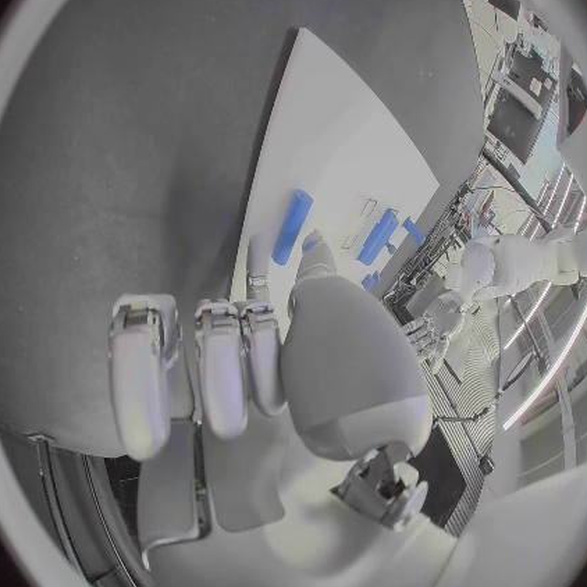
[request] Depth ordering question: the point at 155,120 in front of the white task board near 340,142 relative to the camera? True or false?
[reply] True.
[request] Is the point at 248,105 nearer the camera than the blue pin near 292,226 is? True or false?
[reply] True.
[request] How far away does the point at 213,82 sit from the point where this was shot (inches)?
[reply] 2.5 in.
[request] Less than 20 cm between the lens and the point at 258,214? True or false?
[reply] True.
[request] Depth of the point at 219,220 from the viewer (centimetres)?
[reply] 12.0 cm.
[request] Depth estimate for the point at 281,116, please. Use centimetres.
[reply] 9.1 cm.
